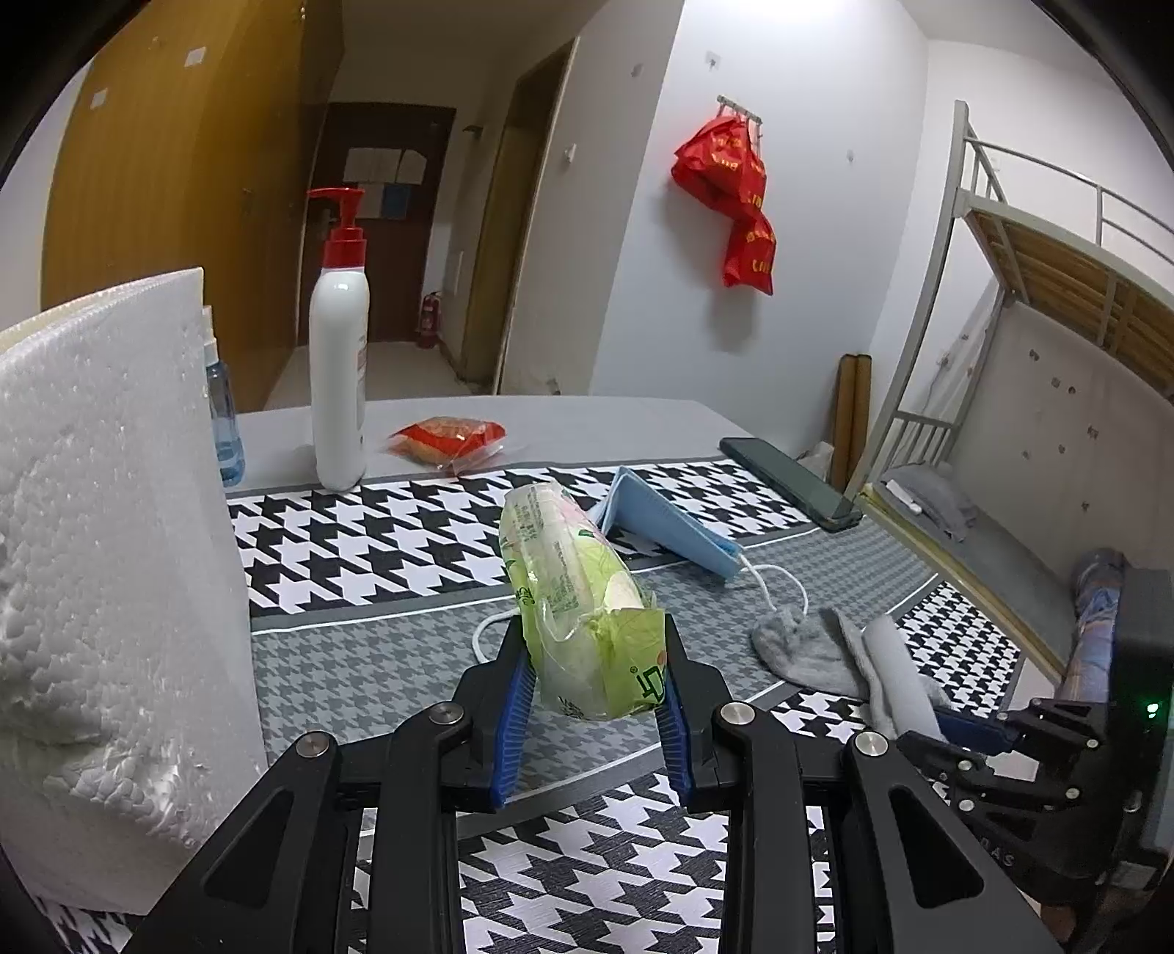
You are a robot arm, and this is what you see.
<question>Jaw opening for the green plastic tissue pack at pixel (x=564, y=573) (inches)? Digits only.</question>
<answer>1</answer>
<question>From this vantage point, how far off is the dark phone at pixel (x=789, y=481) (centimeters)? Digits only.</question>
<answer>42</answer>
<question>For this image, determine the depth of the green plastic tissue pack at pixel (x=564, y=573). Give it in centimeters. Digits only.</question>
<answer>11</answer>
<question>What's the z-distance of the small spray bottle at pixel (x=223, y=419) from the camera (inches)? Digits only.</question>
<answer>9</answer>
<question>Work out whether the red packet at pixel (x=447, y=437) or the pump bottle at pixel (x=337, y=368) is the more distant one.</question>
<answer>red packet</answer>
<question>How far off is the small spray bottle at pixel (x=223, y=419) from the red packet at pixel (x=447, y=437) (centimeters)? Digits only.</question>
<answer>18</answer>
